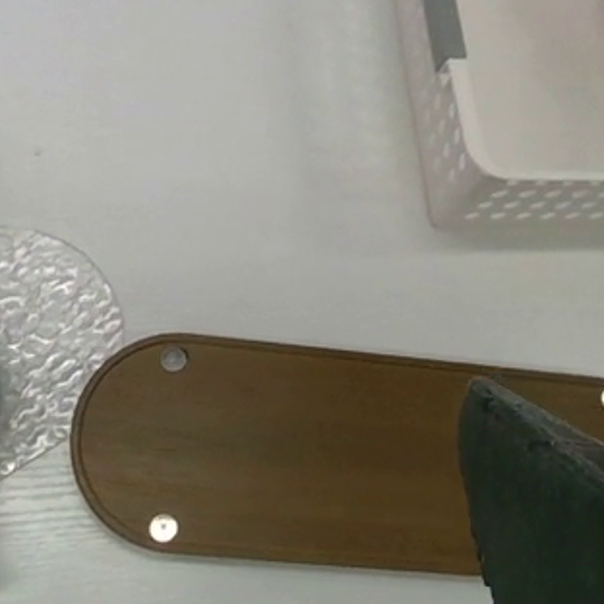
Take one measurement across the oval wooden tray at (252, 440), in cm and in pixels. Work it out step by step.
Actual span ~ 9.8 cm
Edges: (372, 565), (394, 358)
Span in the image = sqrt((394 - 372)**2 + (565 - 358)**2) = 208 px
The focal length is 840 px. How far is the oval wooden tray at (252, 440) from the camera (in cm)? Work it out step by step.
Distance = focal length * actual span / span in the image = 840 * 9.8 / 208 = 39.6 cm
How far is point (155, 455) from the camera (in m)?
0.379
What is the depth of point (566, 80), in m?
0.513
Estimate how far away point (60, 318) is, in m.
0.418
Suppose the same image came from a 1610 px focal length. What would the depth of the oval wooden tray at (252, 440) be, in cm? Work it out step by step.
Distance = focal length * actual span / span in the image = 1610 * 9.8 / 208 = 75.9 cm
